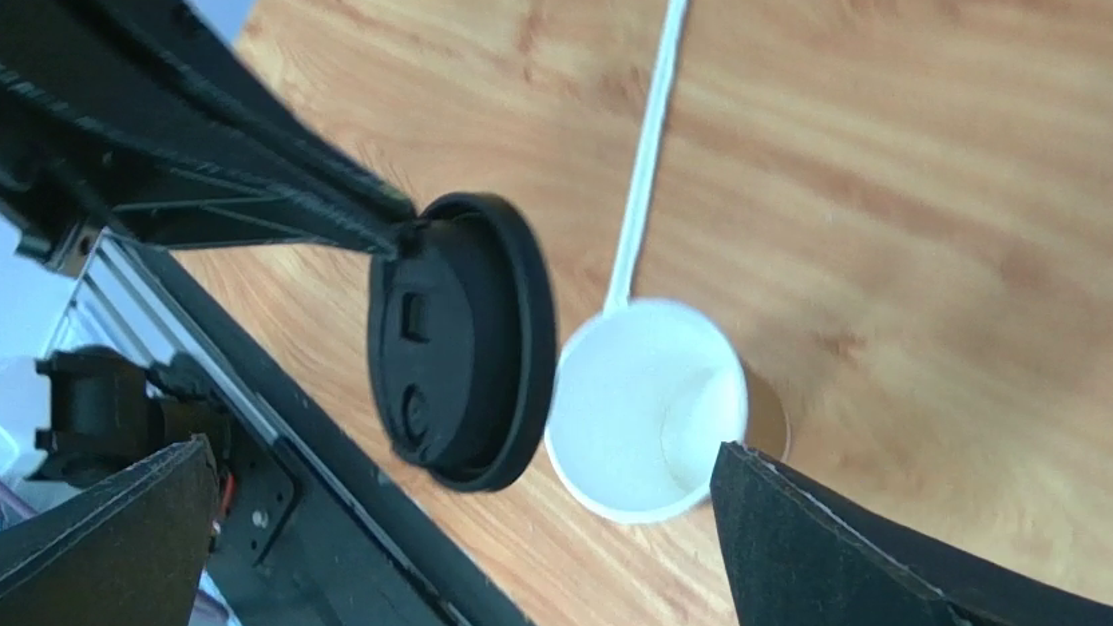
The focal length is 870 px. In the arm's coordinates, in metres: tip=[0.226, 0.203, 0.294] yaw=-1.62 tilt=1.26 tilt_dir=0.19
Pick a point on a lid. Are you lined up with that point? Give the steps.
Lid: pixel (463, 341)
Going straight down, the gripper lands at: (867, 553)
Gap right in the image ~ -0.047 m
Gap up in the image ~ 0.048 m
Image right, in the arm's axes = (cos(yaw), sin(yaw)) = (cos(-1.62), sin(-1.62)) = (-0.049, -0.999)
Image up, in the arm's axes = (-sin(yaw), cos(yaw)) = (0.999, -0.049)
Move = gap right * image right + gap up * image up = -0.047 * (-0.049, -0.999) + 0.048 * (0.999, -0.049) = (0.050, 0.045) m
New position = tip + move = (0.226, 0.203) + (0.050, 0.045) = (0.276, 0.248) m
Distance to move = sqrt(0.050**2 + 0.045**2) = 0.067 m
Lined up (within 0.02 m)? 0.067 >= 0.02, so no
